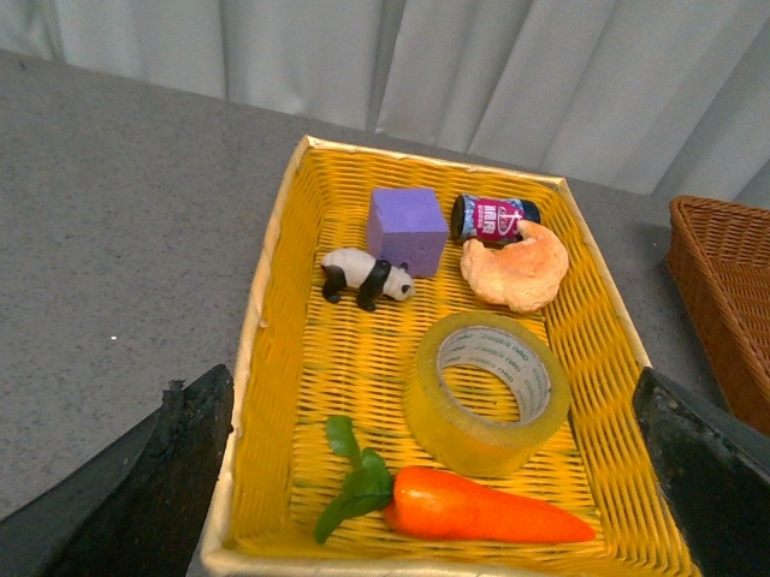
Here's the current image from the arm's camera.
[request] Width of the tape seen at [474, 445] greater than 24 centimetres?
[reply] Nope.
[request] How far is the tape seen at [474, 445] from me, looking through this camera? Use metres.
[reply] 0.300 metres.
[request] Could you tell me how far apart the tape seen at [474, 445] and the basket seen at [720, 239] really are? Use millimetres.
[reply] 454 millimetres.
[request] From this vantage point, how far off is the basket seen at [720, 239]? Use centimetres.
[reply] 55.9 centimetres.
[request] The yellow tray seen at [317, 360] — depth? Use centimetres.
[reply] 37.1 centimetres.
